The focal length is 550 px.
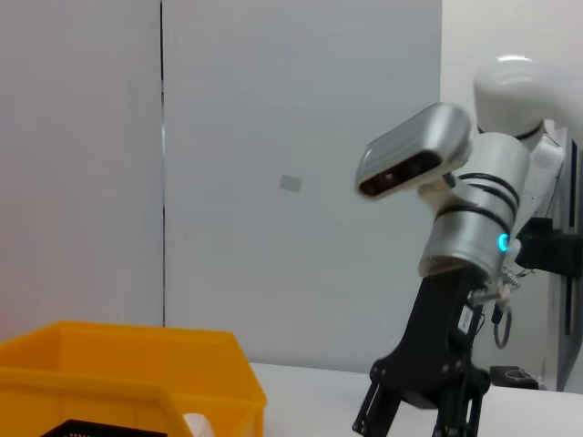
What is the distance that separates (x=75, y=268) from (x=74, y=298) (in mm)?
35

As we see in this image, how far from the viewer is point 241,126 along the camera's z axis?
810 millimetres

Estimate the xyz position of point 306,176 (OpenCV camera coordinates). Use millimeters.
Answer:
(30, -64, 793)

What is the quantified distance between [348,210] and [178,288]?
28.5 centimetres

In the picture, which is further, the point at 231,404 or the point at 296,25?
the point at 296,25

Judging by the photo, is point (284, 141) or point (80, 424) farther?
point (284, 141)

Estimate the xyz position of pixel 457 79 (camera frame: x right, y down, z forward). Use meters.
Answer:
(0.715, -0.587, 2.321)

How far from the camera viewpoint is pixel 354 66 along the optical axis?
76.9cm

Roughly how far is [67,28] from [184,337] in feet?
1.222

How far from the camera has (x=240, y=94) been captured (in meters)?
0.808

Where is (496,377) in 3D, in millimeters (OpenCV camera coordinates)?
(755, 563, 2009)

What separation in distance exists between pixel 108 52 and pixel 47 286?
11.91 inches

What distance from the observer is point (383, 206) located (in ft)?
2.526

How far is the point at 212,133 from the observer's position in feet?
2.692

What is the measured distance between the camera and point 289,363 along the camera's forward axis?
809mm

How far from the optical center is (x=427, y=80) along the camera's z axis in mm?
749

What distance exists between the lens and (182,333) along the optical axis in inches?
20.61

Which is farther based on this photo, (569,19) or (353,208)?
(569,19)

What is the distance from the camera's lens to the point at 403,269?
0.768 metres

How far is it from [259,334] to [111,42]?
1.472 feet

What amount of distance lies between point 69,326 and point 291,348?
0.349 m

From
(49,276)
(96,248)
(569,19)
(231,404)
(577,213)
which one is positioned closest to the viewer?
(231,404)

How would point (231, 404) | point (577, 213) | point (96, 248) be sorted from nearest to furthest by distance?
1. point (231, 404)
2. point (96, 248)
3. point (577, 213)
